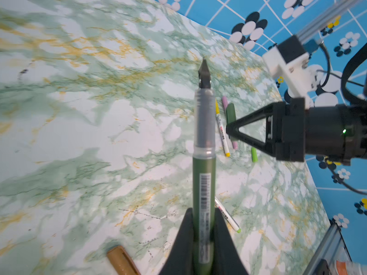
> From the camera's viewpoint, is the spot at column 43, row 232 closer in than the spot at column 49, row 80? (yes/no)
Yes.
> From the camera's viewpoint, is the spot at column 256, row 160 closer in than the spot at column 336, row 184? (yes/no)
Yes.
> From the camera's viewpoint, is the spot at column 323, row 130 closer in than the spot at column 94, row 125? (yes/no)
Yes.
> What's the distance to the spot at column 47, row 235 from the camera position?
19 centimeters.
